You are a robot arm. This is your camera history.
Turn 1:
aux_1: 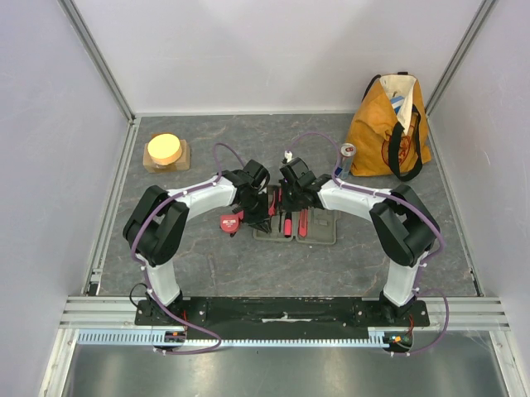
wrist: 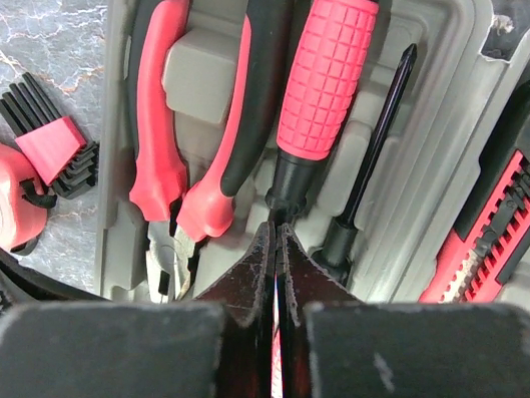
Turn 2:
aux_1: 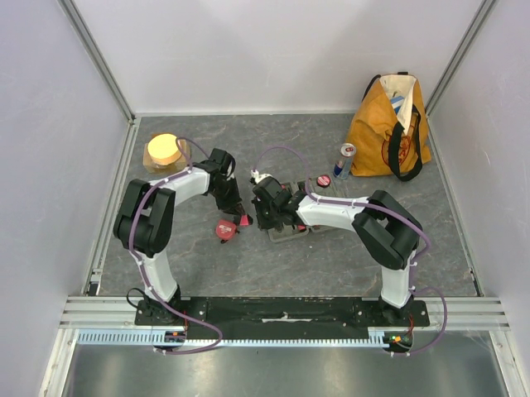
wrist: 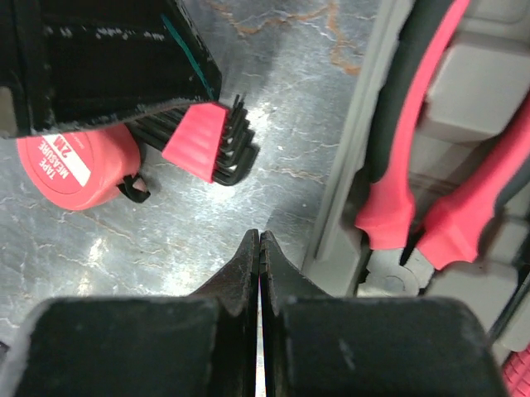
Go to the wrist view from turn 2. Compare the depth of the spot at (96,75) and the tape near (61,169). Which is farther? the tape near (61,169)
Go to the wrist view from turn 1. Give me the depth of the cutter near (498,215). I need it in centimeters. about 12.6 cm
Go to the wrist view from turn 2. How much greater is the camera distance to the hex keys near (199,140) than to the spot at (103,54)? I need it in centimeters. about 5.9 cm
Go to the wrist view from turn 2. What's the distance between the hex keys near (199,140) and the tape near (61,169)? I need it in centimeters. about 7.4 cm
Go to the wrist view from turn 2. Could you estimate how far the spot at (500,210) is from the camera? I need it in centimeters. about 12.0 cm
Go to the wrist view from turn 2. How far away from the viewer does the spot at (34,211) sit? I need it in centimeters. about 20.6 cm
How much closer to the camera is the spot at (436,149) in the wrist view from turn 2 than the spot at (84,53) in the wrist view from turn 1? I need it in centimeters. 5.6 cm
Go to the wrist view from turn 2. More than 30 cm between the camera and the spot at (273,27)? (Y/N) N
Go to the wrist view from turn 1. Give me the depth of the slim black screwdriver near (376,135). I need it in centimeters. about 12.9 cm
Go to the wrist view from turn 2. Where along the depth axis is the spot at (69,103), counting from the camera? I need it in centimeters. about 8.1 cm
